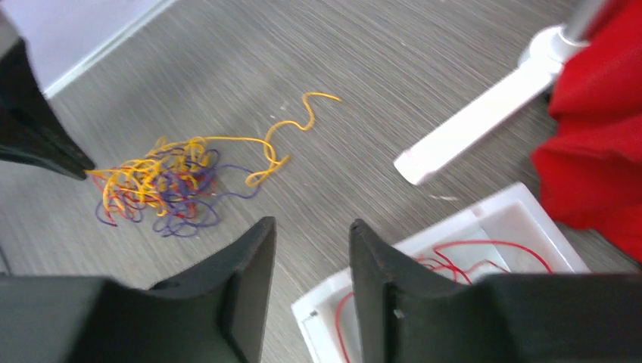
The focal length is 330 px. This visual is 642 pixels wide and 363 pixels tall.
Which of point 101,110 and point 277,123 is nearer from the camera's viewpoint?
point 277,123

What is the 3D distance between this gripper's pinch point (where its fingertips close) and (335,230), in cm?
15.0

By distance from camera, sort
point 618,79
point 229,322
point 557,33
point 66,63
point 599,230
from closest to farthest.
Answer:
1. point 229,322
2. point 618,79
3. point 599,230
4. point 557,33
5. point 66,63

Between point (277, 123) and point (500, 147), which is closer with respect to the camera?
point (500, 147)

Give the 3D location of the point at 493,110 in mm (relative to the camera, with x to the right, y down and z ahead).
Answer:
(156, -66, 286)

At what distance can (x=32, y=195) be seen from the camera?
37.2cm

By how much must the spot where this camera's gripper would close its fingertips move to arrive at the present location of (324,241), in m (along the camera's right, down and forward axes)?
(0.010, 0.033, 0.146)

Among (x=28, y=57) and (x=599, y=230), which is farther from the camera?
(x=599, y=230)

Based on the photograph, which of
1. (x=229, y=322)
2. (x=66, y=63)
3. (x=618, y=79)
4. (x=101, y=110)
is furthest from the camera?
(x=66, y=63)

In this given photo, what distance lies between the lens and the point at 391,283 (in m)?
0.075

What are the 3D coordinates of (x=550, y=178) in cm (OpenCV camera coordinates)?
(15.3, -0.5, 21.2)

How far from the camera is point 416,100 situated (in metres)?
0.324

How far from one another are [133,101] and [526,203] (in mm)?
414

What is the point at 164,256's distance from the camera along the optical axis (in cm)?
31.8

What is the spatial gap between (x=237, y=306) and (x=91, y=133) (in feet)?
1.328

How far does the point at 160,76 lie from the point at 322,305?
334 mm

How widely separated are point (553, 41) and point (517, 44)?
4.9cm

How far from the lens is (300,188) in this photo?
0.316 m

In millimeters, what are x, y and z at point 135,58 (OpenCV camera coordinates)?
(-231, -162, 414)

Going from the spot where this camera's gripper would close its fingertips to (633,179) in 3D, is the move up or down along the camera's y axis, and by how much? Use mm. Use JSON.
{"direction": "up", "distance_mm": 21}

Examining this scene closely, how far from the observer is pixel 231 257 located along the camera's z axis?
0.315 ft

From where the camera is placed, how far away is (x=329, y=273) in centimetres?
28.5

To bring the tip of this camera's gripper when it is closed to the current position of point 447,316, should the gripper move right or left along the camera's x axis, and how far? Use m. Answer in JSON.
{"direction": "right", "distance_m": 0.022}

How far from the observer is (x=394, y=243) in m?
0.284

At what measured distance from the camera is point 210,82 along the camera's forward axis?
1.242 feet

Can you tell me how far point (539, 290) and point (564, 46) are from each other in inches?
12.94
